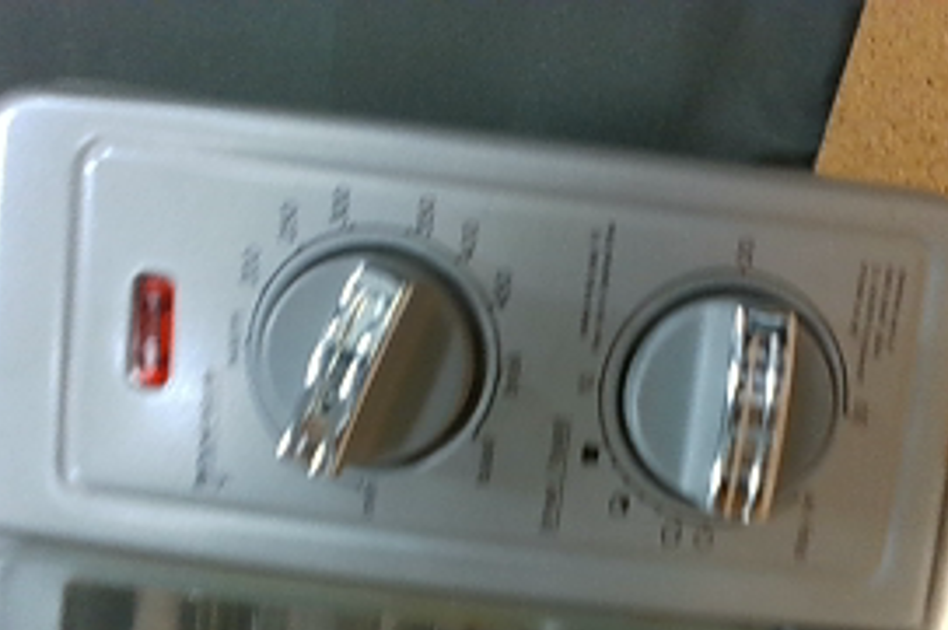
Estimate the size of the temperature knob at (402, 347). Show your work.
Physical span ≈ 4.1 cm
Edges: (253, 368), (493, 335)
Apparent span = sqrt((493 - 253)^2 + (368 - 335)^2) = 242 px
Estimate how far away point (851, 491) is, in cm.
19.1
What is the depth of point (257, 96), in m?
0.44
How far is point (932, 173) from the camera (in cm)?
35.0
